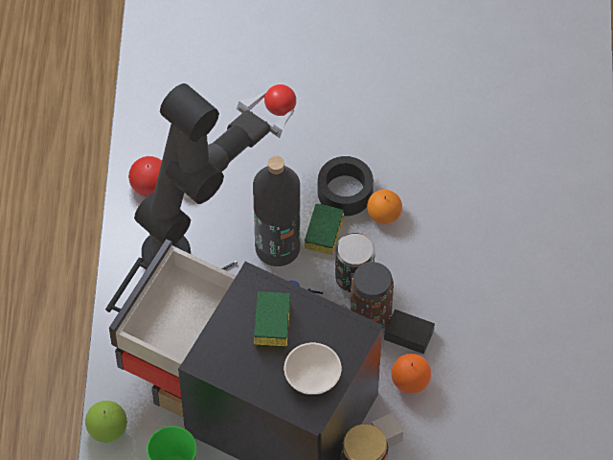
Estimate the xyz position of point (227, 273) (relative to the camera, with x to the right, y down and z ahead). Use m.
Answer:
(-0.143, 0.079, 4.233)

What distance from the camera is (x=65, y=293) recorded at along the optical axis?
5.214m

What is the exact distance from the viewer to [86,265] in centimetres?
524.9

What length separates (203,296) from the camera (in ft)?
14.013

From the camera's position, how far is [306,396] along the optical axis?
4.080 metres

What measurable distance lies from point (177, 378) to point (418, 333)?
468mm

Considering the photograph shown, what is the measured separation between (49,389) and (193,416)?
0.918 metres

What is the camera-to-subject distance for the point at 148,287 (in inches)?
166.05

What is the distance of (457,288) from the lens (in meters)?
4.490

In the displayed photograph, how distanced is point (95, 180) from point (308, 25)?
80.7 cm

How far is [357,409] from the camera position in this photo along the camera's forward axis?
4.255m

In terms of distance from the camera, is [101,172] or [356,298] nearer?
[356,298]

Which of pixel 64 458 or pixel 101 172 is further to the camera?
pixel 101 172

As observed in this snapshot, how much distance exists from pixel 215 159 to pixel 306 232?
1.073 ft

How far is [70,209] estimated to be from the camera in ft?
17.461

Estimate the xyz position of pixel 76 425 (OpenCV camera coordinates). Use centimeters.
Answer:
(-49.7, 42.0, 505.4)
